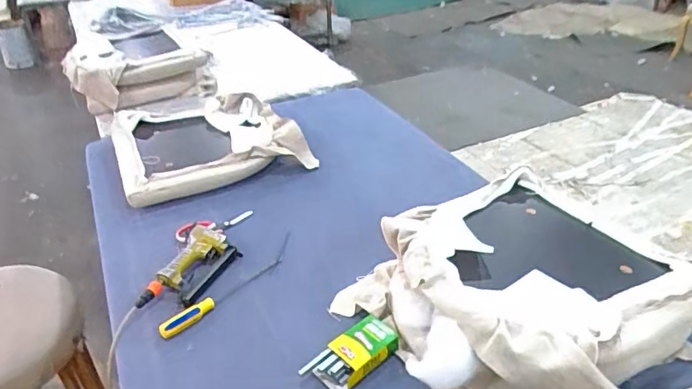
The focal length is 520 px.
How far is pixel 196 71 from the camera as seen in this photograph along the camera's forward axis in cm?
216.5

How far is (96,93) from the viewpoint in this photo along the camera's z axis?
6.195 feet

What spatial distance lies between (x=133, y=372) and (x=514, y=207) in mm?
831

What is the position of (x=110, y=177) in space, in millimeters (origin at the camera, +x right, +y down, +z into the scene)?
(-694, -51, 1520)

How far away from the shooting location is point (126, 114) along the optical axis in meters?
1.660

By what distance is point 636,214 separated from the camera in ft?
8.423

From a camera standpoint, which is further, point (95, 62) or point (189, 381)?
point (95, 62)

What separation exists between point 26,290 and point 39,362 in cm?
21.3

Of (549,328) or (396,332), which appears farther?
(396,332)

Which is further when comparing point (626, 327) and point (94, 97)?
point (94, 97)

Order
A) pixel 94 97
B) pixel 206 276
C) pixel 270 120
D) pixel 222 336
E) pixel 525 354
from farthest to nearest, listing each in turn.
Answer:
pixel 94 97 > pixel 270 120 > pixel 206 276 > pixel 222 336 > pixel 525 354

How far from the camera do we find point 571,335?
30.26 inches

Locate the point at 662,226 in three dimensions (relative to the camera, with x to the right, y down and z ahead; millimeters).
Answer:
(1555, 155, 2536)

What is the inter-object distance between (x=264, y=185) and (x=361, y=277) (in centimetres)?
49.2

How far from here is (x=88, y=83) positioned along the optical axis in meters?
1.884

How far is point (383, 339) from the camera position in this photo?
945mm

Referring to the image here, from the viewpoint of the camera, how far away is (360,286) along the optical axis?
1095 millimetres

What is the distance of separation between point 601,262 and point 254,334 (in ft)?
2.229

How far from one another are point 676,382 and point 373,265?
60.1cm

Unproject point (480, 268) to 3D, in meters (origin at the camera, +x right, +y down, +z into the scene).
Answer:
(0.241, 0.133, 0.925)

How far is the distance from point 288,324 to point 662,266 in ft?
2.321

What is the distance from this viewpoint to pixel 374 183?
4.977ft

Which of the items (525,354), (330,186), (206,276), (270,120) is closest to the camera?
(525,354)
